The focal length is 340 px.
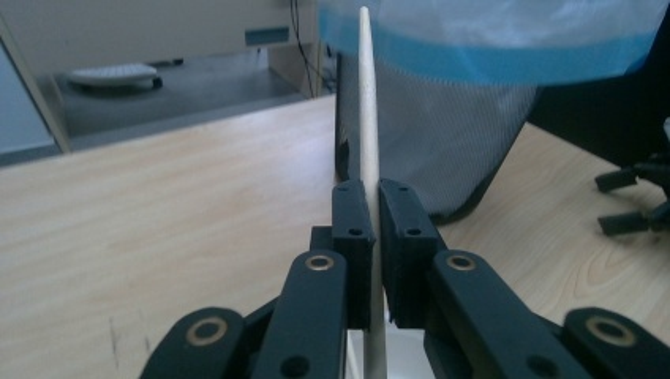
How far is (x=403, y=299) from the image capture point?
81 millimetres

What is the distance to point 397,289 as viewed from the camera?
81 millimetres

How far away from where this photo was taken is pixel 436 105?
0.288 m

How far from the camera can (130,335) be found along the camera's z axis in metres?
0.261

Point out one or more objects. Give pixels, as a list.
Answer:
- chopstick [367, 119]

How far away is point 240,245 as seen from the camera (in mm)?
337

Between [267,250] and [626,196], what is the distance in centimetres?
47.7

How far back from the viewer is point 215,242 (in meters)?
0.338

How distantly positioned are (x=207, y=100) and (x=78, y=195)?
5.209 feet

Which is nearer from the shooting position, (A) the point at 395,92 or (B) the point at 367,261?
(B) the point at 367,261

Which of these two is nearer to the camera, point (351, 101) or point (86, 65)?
point (351, 101)

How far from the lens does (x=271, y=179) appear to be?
1.376 ft

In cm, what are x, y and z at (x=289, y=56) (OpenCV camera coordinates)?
(-25.6, -75.0, 191.9)

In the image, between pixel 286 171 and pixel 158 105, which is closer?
pixel 286 171

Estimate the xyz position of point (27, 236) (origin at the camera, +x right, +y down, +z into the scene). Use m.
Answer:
(-0.292, 0.044, 0.323)

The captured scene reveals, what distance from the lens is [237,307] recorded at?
0.286m

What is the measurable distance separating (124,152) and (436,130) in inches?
15.06

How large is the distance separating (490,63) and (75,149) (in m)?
1.669
